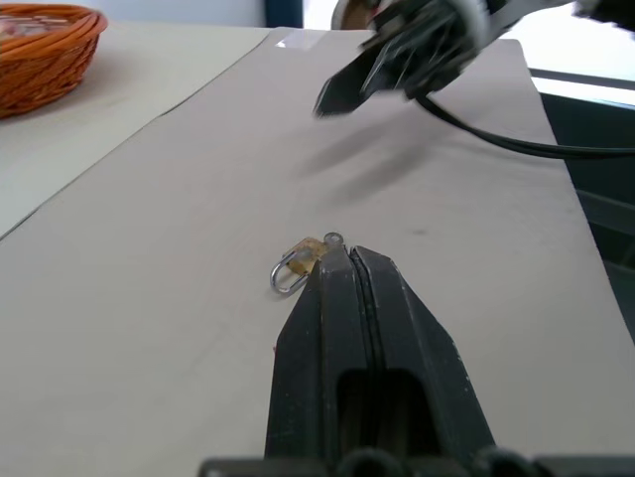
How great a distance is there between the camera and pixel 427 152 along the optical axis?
30.0 cm

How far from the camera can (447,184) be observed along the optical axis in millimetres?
269

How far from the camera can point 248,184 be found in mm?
284

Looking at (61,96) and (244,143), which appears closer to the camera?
(244,143)

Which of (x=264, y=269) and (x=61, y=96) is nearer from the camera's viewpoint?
(x=264, y=269)

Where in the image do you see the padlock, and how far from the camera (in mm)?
(306, 255), 223 mm

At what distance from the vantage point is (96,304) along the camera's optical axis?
0.666ft

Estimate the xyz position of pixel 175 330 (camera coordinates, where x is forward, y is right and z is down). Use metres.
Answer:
(0.192, -0.070, 0.045)

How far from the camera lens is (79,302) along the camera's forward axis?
0.20m

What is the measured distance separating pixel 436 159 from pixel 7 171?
1.106 ft

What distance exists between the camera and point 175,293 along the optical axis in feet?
0.69

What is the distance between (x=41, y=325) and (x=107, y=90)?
0.33 m

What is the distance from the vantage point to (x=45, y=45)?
0.36 m

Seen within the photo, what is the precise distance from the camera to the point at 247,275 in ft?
0.71

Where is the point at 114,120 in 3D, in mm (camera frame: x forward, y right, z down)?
(371, -196, -115)

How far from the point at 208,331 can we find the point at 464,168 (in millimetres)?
208

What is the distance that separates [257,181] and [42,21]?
40.6cm

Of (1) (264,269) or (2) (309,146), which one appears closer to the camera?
(1) (264,269)
